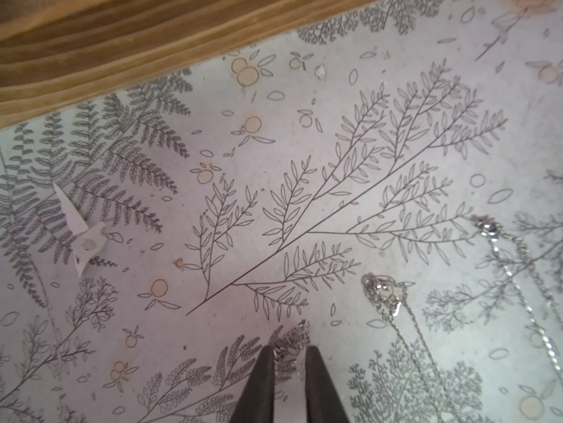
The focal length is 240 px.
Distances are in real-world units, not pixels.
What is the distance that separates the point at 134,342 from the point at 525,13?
0.751ft

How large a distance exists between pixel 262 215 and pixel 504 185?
0.106 metres

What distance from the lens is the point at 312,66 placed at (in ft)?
0.385

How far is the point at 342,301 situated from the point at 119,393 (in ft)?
0.369

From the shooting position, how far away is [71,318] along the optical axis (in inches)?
4.81

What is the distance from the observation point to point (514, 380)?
8.7 centimetres

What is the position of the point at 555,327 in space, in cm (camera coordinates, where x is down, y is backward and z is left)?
(4.3, -8.6, -10.9)

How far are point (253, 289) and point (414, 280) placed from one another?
7.0cm

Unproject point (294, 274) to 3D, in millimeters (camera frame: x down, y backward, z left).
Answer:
(27, -106, -6)

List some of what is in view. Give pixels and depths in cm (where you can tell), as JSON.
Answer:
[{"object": "table", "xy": [220, 164], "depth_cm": 11.9}, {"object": "chain", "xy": [293, 335]}]

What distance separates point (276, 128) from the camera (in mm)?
117

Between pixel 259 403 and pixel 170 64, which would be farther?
pixel 170 64

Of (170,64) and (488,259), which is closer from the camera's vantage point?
(488,259)

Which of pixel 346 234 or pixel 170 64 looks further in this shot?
pixel 170 64

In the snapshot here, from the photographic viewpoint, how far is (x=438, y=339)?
0.305ft

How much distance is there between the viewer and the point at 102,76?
4.92 inches

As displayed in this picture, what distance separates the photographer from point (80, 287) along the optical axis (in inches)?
4.84

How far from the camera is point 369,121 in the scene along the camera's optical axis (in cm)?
10.9
